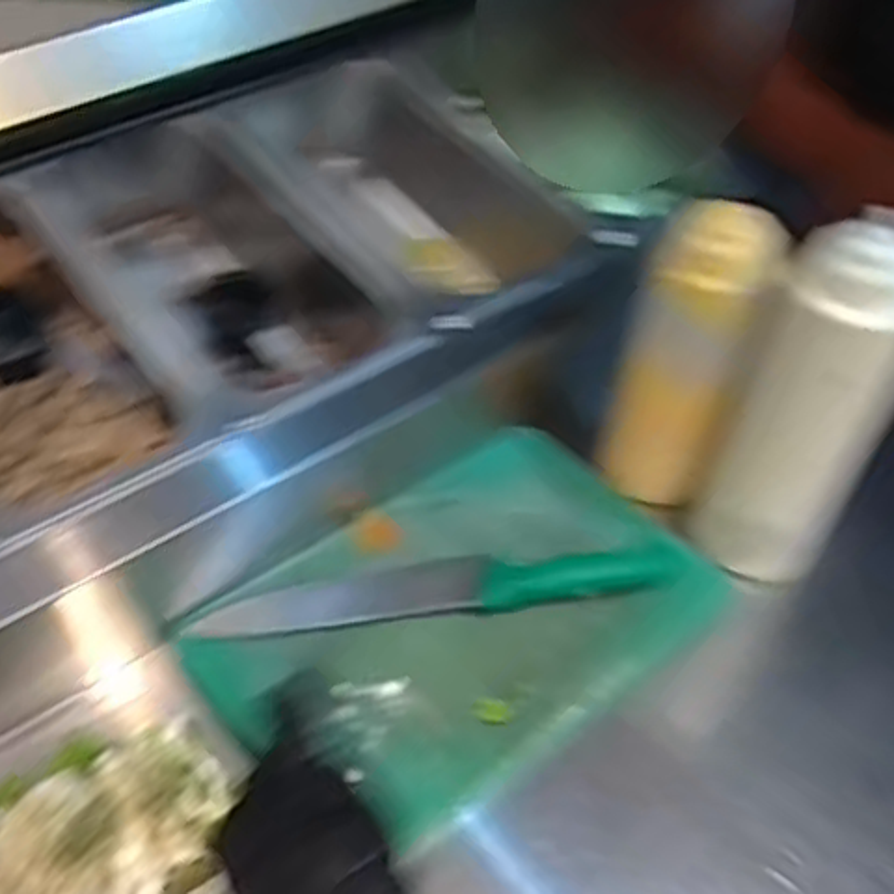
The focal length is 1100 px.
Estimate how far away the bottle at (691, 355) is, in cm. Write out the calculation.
Edge pixels: (741, 201), (623, 495)
Physical size ≈ 21.2 cm
Size in the image = √((741 - 623)² + (495 - 201)²) = 317 px
Distance from the camera = focal length × physical size / size in the image = 1100 × 21.2 / 317 = 73.6 cm
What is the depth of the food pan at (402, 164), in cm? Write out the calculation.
Edge pixels: (218, 110), (581, 242)
Physical size ≈ 32.1 cm
Size in the image = √((581 - 218)² + (242 - 110)²) = 386 px
Distance from the camera = focal length × physical size / size in the image = 1100 × 32.1 / 386 = 91.5 cm
